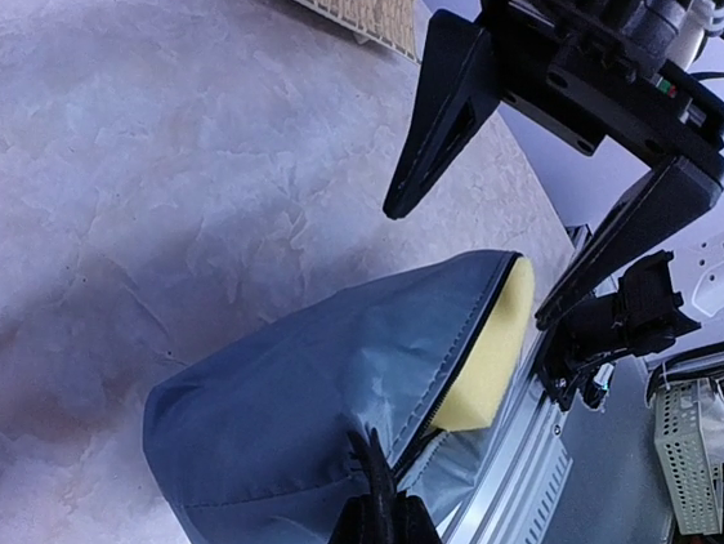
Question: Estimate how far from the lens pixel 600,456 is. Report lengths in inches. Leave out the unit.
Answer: 18.0

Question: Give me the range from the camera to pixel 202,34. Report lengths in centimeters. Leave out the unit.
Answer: 27.5

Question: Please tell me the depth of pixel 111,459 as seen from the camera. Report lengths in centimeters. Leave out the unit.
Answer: 17.2

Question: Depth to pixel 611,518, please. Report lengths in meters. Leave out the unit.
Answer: 0.439

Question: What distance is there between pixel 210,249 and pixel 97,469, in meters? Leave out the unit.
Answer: 0.128

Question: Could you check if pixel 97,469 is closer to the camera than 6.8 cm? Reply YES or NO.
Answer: NO.

